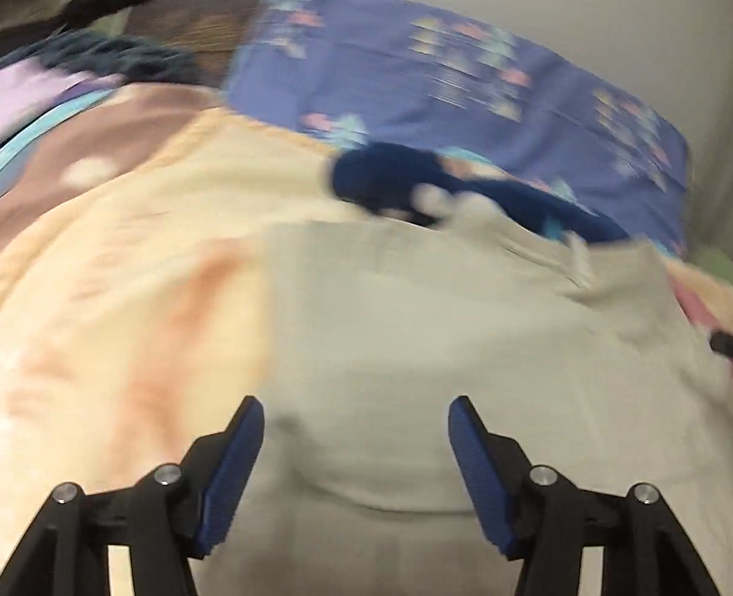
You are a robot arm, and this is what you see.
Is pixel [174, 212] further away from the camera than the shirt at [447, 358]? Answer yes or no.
Yes.
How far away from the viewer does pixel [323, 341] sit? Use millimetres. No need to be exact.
The camera is 186 mm from pixel [323, 341].
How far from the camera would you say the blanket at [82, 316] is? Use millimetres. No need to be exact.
Roughly 179 mm.
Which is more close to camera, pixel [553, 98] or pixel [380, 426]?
Pixel [380, 426], I think.
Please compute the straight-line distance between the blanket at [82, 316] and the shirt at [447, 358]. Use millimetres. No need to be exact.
approx 219 mm
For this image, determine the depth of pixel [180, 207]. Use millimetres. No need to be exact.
Somewhere near 310 mm.
